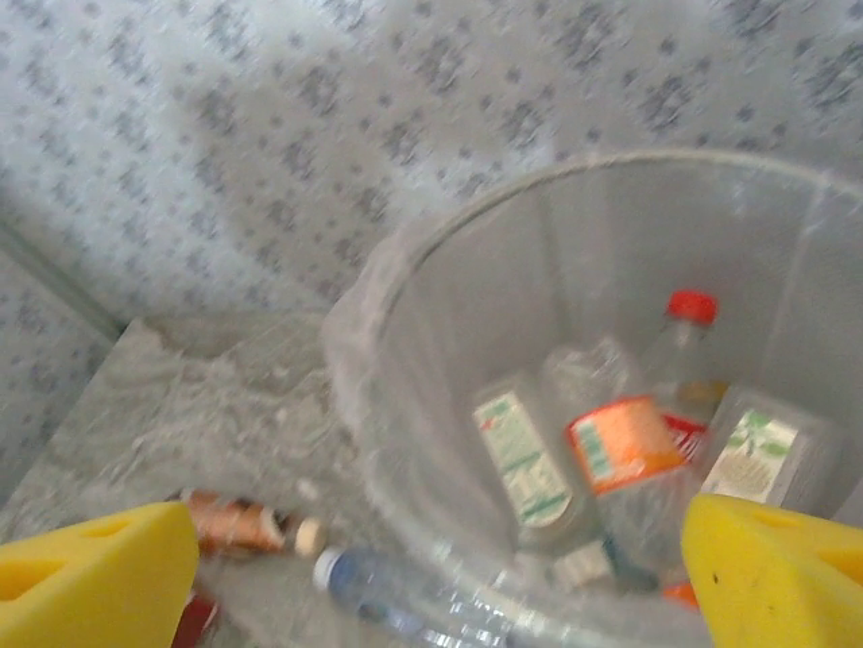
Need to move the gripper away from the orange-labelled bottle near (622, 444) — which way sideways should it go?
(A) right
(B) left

B

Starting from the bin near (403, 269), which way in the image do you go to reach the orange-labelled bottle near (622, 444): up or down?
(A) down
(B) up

A

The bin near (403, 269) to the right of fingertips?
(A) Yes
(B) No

B

